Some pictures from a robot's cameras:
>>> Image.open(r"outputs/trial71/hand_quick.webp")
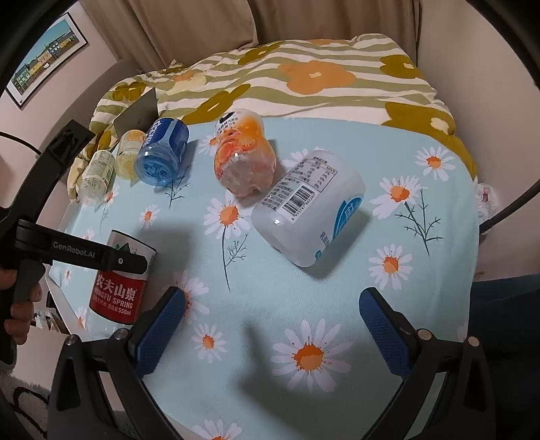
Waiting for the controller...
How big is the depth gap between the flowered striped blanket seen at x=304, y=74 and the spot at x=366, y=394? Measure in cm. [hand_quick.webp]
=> Taking the spot at x=366, y=394 as the reference, the flowered striped blanket seen at x=304, y=74 is farther away by 48.8 centimeters.
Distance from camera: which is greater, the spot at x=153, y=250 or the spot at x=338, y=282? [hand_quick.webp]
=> Of the spot at x=153, y=250 and the spot at x=338, y=282, the more remote from the camera is the spot at x=153, y=250.
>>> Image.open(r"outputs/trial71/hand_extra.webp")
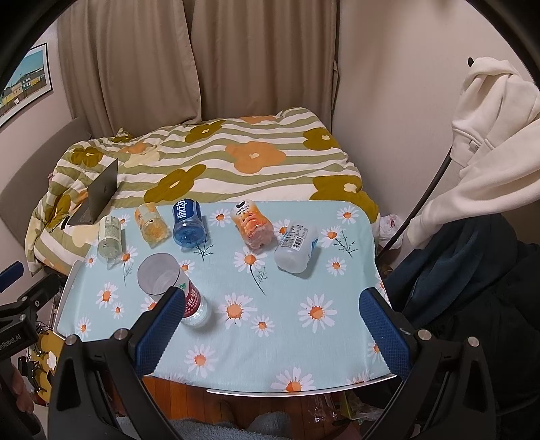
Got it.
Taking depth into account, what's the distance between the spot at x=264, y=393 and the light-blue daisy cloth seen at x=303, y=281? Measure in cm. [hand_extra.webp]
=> The distance separating the spot at x=264, y=393 and the light-blue daisy cloth seen at x=303, y=281 is roughly 20.3 centimeters.
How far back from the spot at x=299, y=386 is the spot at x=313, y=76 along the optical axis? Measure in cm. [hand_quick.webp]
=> The depth of the spot at x=313, y=76 exceeds that of the spot at x=299, y=386 by 46.1 centimeters.
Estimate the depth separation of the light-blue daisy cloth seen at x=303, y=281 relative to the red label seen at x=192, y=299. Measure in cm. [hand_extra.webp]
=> The depth gap between the red label seen at x=192, y=299 and the farther light-blue daisy cloth seen at x=303, y=281 is 9.1 centimeters.
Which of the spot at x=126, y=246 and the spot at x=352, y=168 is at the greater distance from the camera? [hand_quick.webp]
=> Measured from the camera, the farther of the spot at x=126, y=246 and the spot at x=352, y=168 is the spot at x=126, y=246.
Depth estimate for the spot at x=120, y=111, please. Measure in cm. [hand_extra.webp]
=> The picture puts the spot at x=120, y=111 at a depth of 118.0 centimeters.
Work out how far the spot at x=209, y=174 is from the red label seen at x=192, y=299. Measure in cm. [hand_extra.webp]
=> The real-world distance between the spot at x=209, y=174 and the red label seen at x=192, y=299 is approximately 65.7 centimeters.
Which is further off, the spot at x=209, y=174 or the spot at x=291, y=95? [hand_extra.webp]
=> Between the spot at x=209, y=174 and the spot at x=291, y=95, the more distant from the lens is the spot at x=291, y=95.
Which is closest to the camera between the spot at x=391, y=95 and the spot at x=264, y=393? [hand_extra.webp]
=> Of the spot at x=391, y=95 and the spot at x=264, y=393, the shallower in depth is the spot at x=264, y=393.
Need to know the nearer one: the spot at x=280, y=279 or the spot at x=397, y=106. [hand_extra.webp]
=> Between the spot at x=280, y=279 and the spot at x=397, y=106, the one more in the foreground is the spot at x=280, y=279.
